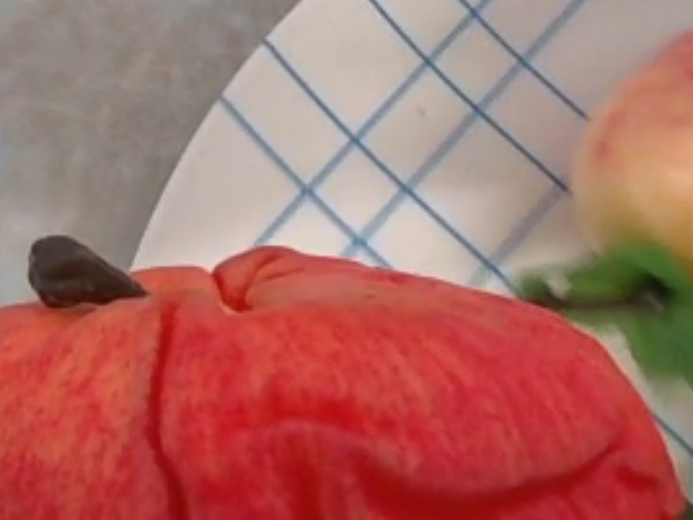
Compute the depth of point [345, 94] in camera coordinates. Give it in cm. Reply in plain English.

Relative to the camera, point [345, 94] sits at a depth of 17.6 cm.

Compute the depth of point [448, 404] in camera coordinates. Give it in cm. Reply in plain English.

Relative to the camera, point [448, 404] sits at a depth of 6.5 cm.

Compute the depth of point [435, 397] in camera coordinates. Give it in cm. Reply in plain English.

Relative to the camera, point [435, 397] sits at a depth of 6.5 cm.

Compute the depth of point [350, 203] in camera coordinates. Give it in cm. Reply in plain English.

Relative to the camera, point [350, 203] sits at a depth of 17.6 cm.

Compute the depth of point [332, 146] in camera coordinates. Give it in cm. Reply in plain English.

Relative to the camera, point [332, 146] sits at a depth of 17.5 cm.

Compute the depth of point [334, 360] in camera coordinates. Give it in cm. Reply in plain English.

Relative to the camera, point [334, 360] sits at a depth of 6.7 cm.

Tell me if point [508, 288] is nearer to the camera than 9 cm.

no

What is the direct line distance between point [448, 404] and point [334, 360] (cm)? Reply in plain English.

The actual distance between point [448, 404] and point [334, 360] is close to 0.8 cm.

